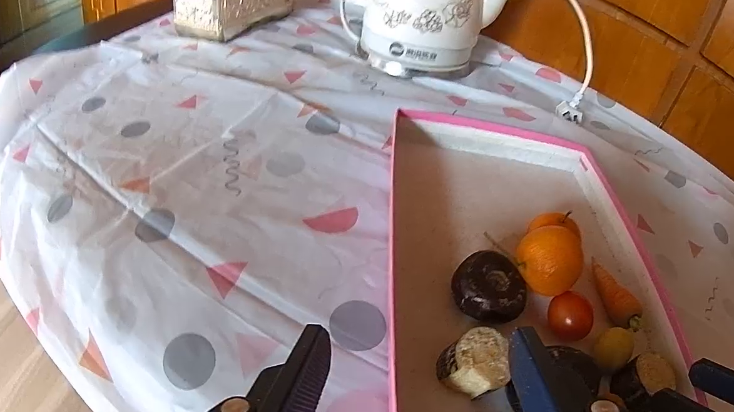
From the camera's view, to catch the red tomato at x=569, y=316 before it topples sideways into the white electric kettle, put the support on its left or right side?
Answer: Left
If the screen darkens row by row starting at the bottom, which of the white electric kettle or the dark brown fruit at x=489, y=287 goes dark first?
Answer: The dark brown fruit
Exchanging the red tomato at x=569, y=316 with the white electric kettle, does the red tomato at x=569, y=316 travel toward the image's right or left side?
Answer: Left
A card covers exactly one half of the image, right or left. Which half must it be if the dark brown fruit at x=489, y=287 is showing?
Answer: Left
